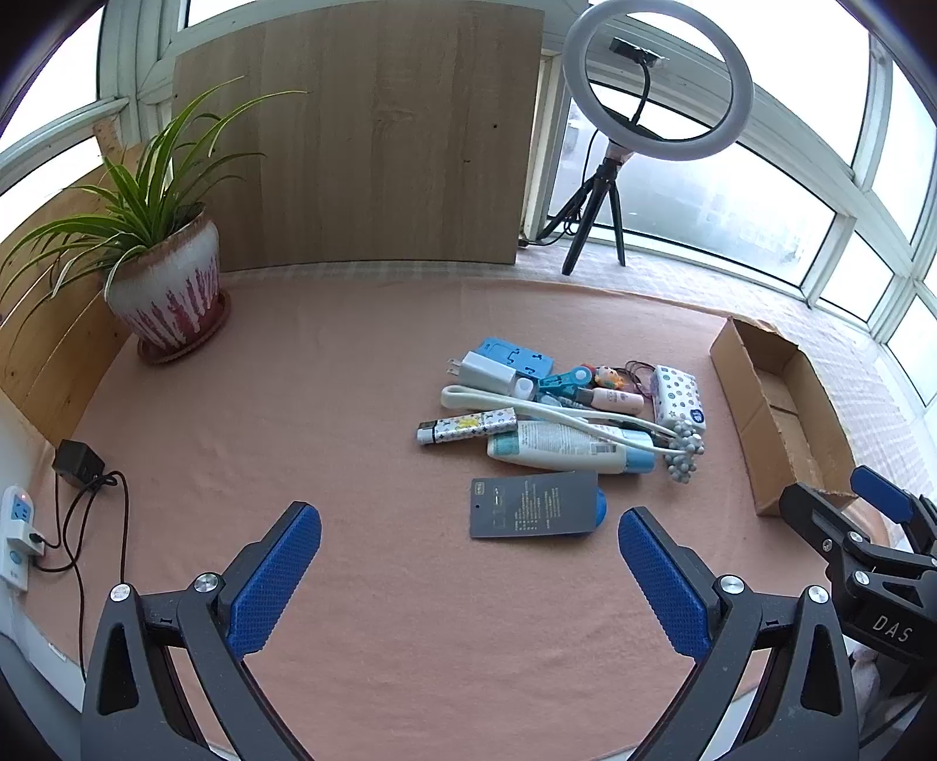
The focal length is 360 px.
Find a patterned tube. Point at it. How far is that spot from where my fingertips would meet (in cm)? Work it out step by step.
Where the fingertips would meet: pixel (465, 495), depth ≈ 13.1 cm
Patterned tube: pixel (468, 425), depth ≈ 30.1 cm
Ahead = object depth - fingertip depth = 30.1 - 13.1 = 17.0 cm
Right of the fingertips ≈ 0.2 cm
Down from the fingertips ≈ -1.5 cm
Total distance = sqrt(ahead^2 + right^2 + down^2) = sqrt(17.0^2 + 0.2^2 + (-1.5)^2) = 17.1 cm
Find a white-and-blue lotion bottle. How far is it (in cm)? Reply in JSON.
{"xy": [571, 446], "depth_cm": 29.0}
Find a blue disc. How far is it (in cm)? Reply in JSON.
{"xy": [601, 507], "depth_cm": 26.6}
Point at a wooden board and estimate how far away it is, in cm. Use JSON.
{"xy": [374, 146], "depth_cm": 40.0}
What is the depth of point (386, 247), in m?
0.504
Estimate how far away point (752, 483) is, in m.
0.294
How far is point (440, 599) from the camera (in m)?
0.223
